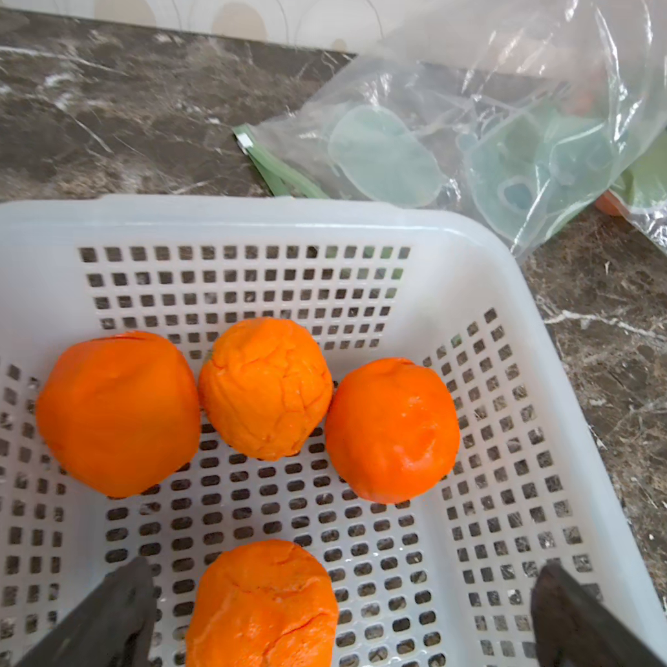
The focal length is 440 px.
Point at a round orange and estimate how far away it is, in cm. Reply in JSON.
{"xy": [391, 423], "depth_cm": 21.1}
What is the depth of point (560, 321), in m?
0.365
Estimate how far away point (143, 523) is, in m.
0.227
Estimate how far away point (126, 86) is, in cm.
37.1
